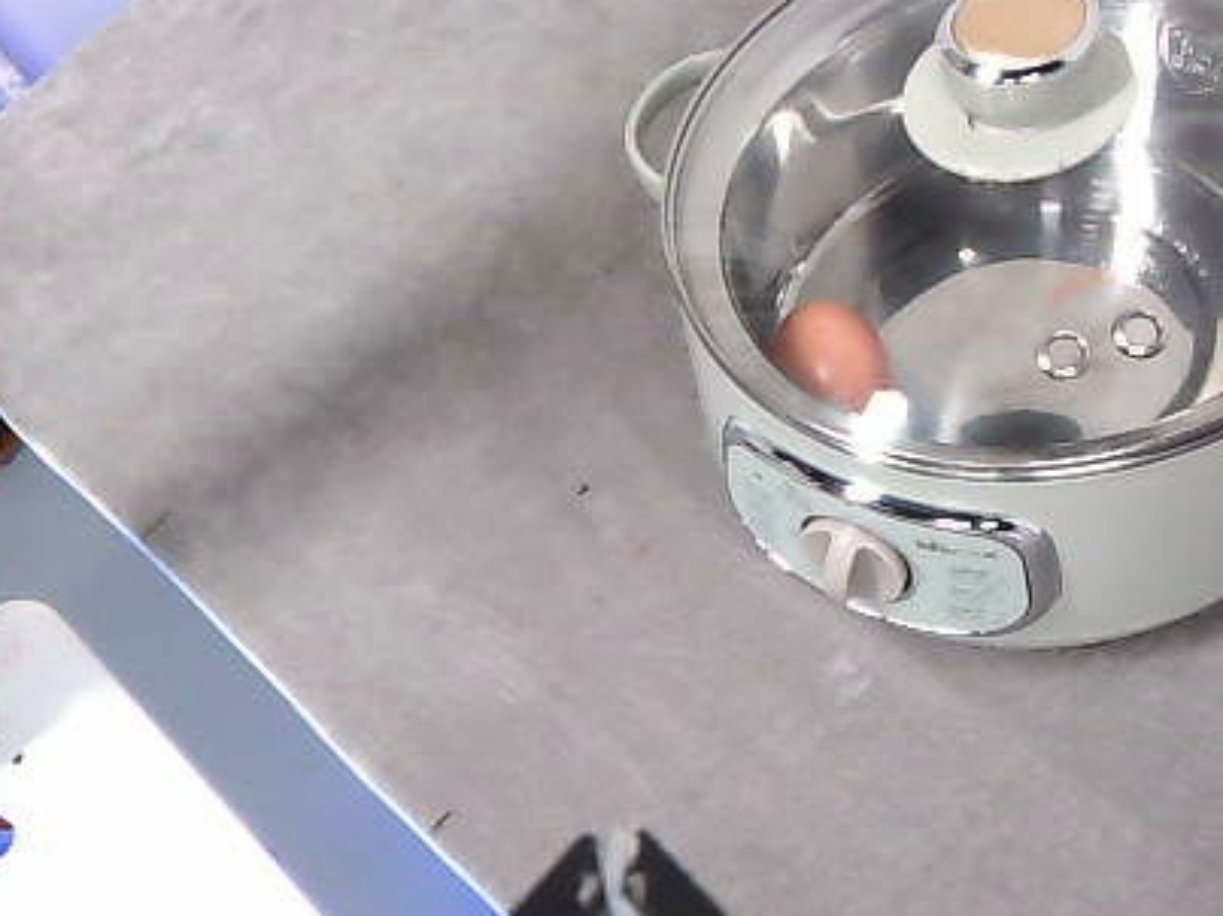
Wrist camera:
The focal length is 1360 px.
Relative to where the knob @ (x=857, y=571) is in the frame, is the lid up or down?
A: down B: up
B
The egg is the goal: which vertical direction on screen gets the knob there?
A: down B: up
B
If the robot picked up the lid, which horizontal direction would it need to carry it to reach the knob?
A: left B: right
A
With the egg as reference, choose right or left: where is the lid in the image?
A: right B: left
A
